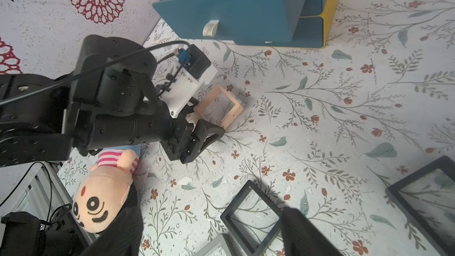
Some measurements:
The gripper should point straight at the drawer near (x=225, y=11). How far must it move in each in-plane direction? Right: 1.4 centimetres; up: 7.3 centimetres.
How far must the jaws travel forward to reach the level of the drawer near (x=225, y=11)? 18.9 centimetres.
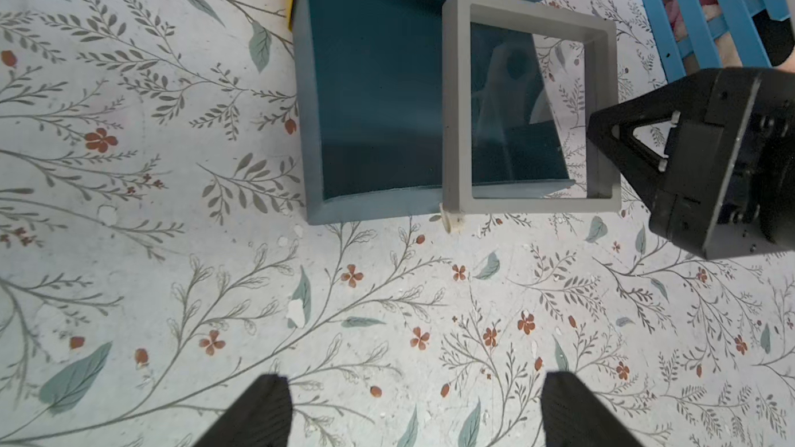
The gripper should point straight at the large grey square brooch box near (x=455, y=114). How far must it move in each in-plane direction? Right: 1.5 centimetres; up: 2.6 centimetres.
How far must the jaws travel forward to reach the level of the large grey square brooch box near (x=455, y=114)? 12.3 centimetres.
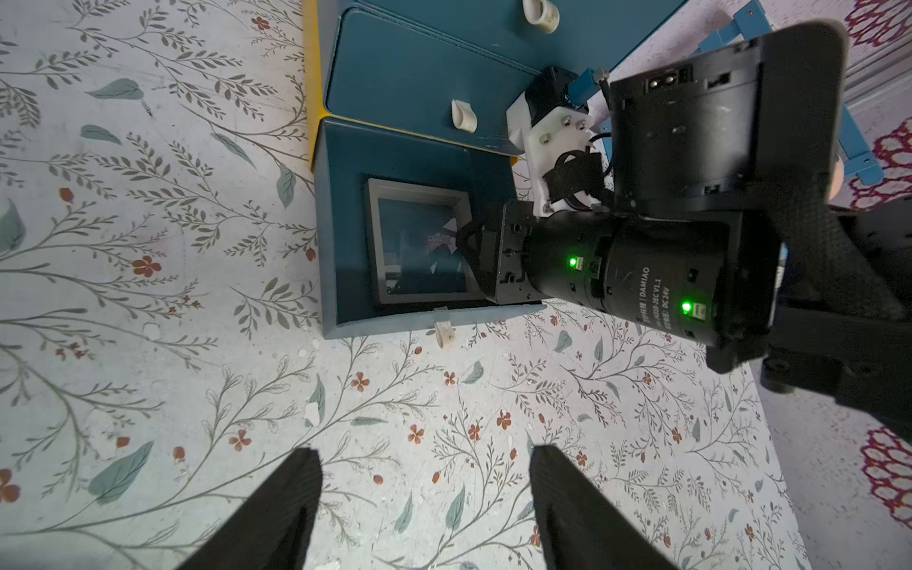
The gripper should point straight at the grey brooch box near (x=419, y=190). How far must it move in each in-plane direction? Left: 1.3 centimetres; up: 2.4 centimetres.
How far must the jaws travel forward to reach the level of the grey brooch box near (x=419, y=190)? 24.5 centimetres.
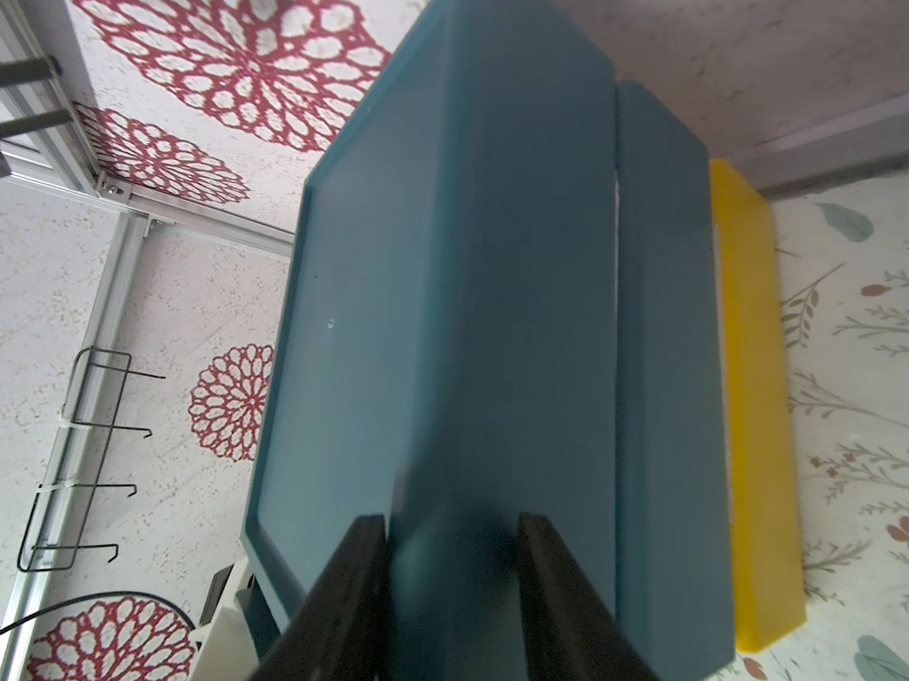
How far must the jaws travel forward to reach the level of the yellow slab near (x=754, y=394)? 8.6 centimetres.
